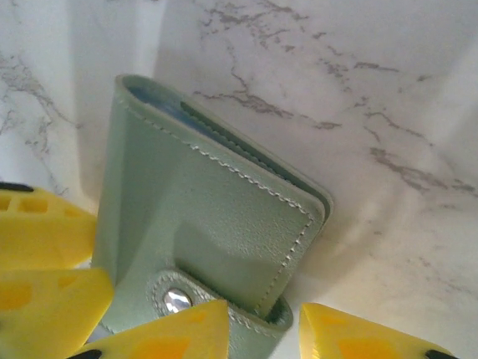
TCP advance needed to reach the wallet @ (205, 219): 1.1 centimetres
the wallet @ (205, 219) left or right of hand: left
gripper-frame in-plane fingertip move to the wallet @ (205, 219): 1.7 centimetres to the left, 2.6 centimetres up
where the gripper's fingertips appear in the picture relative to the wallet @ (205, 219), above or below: below
